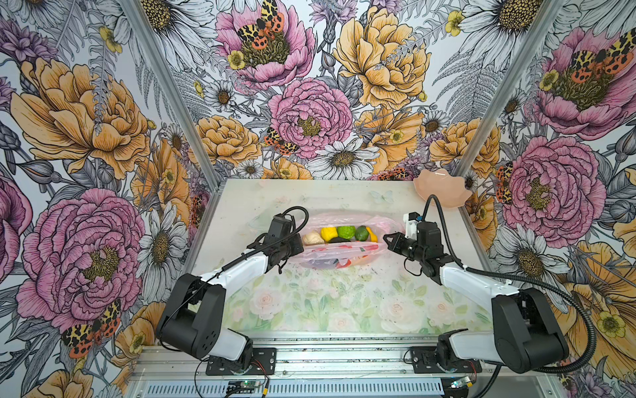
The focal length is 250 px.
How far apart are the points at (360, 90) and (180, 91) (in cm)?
66.5
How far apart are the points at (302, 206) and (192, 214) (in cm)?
57.3
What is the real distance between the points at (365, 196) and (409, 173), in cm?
26.4
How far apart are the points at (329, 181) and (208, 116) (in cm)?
59.9
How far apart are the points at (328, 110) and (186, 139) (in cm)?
59.0
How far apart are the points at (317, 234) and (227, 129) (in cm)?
58.1
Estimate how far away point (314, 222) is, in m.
0.900
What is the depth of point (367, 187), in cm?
122.8
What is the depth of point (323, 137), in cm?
108.4
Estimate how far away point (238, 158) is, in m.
1.173
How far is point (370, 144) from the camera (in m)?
1.113
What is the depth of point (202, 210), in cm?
117.0
